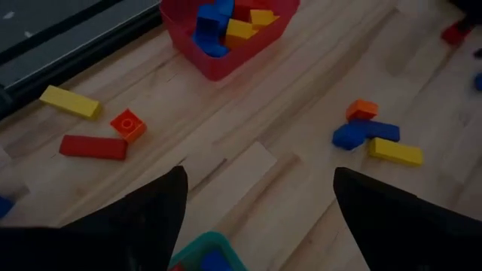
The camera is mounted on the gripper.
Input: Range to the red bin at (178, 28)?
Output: The red bin at (178, 28) sits about 32.7cm away.
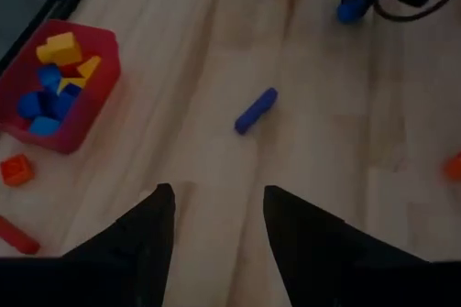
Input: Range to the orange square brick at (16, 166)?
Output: The orange square brick at (16, 166) sits about 39.1cm away.
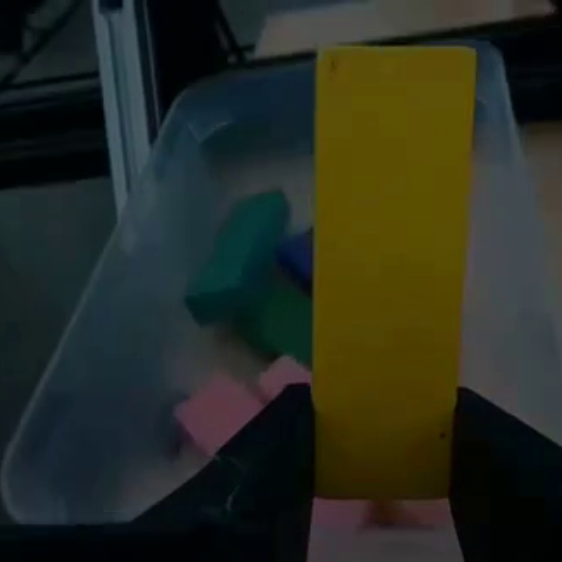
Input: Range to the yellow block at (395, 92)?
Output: The yellow block at (395, 92) sits about 8.7cm away.
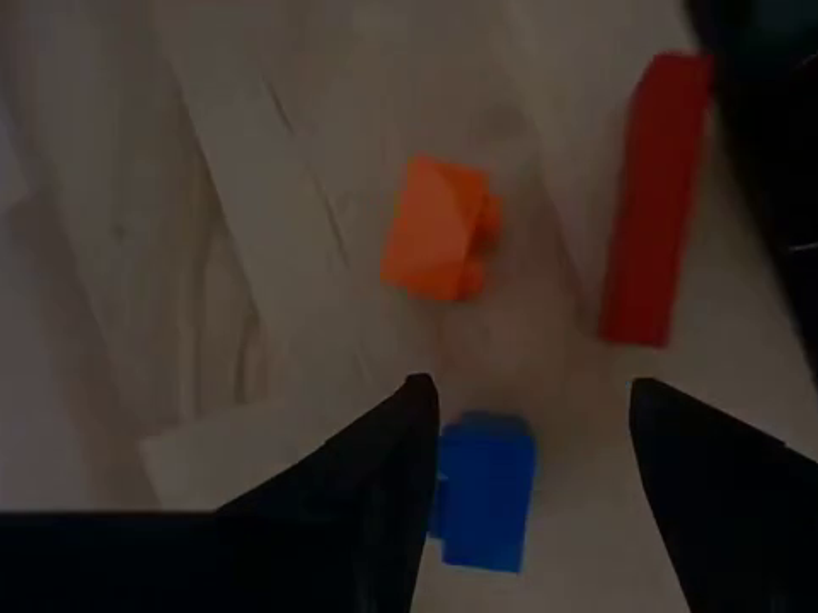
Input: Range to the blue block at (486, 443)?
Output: The blue block at (486, 443) sits about 13.5cm away.
